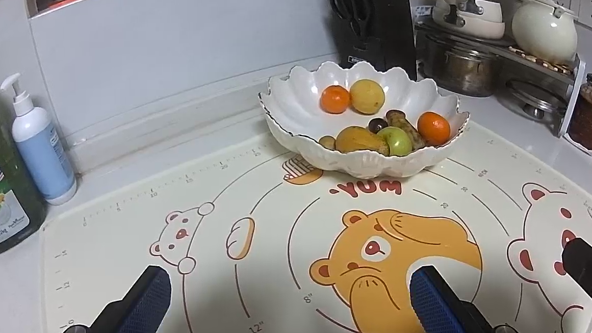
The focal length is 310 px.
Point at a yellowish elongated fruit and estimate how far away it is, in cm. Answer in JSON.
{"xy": [358, 140], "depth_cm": 34.6}
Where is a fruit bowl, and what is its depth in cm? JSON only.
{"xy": [294, 101], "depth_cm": 47.8}
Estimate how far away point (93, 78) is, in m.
0.367
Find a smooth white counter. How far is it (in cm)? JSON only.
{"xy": [192, 142], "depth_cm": 46.0}
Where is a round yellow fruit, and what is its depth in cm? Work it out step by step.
Position in the image: (366, 96)
Edge pixels: (350, 97), (385, 97)
Apparent span = 385 - 350 = 35 px
Real span ≈ 5.5 cm
Depth = focal length × real span / apparent span = 310 × 5.5 / 35 = 48.7 cm
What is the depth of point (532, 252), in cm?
26.4
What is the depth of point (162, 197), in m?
0.361
